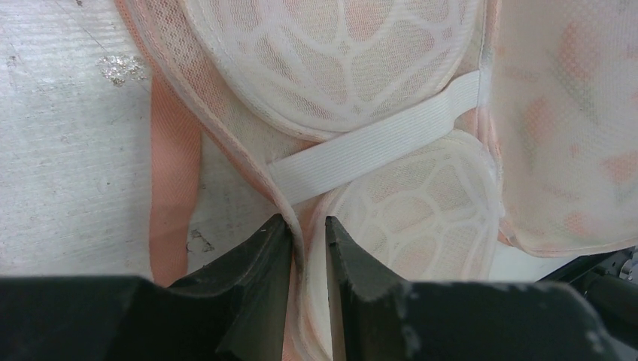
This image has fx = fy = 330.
* **camera-to-spot at pixel x=521, y=344 distance (mm):** 30
* **spatial distance the spot at pixel x=521, y=344 to the spot at pixel x=517, y=273 (mm):** 319
* **closer to camera (the spot at pixel x=620, y=18 vs the spot at pixel x=566, y=61):** spot at pixel x=620, y=18
* **shallower of the spot at pixel x=400, y=61 and the spot at pixel x=517, y=273:** spot at pixel x=400, y=61
* **the spot at pixel x=457, y=43 observed depth (mm):** 162
